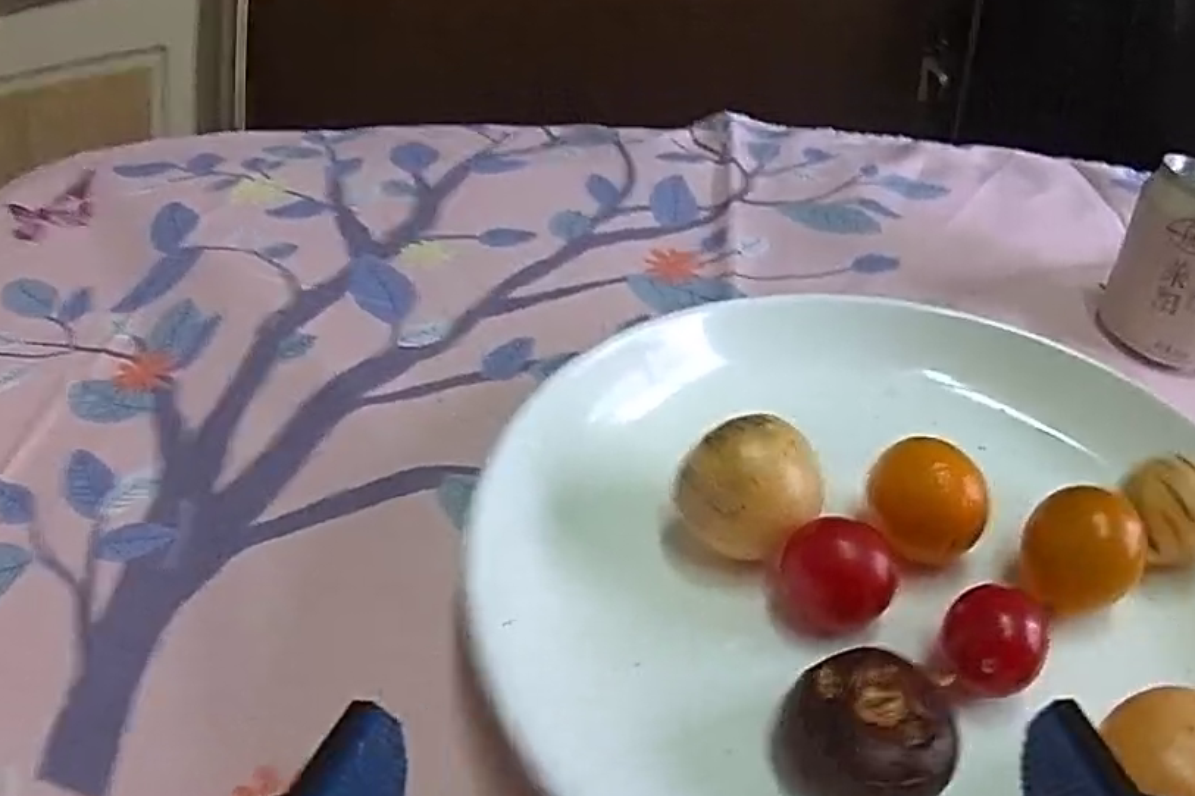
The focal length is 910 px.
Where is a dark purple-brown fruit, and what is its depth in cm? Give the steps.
Pixel: (867, 727)
Edge pixels: (779, 732), (957, 732)
Apparent span = 957 − 779 = 178 px
Real span ≈ 4.0 cm
Depth = focal length × real span ÷ apparent span = 910 × 4.0 ÷ 178 = 20.4 cm
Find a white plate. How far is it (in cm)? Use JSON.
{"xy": [638, 667], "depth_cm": 22.2}
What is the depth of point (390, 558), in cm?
24.3
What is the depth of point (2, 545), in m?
0.22
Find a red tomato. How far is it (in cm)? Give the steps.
Pixel: (835, 574)
Edge pixels: (775, 576), (897, 576)
Apparent span = 897 − 775 = 122 px
Real span ≈ 3.1 cm
Depth = focal length × real span ÷ apparent span = 910 × 3.1 ÷ 122 = 23.1 cm
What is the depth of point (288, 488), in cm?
25.8
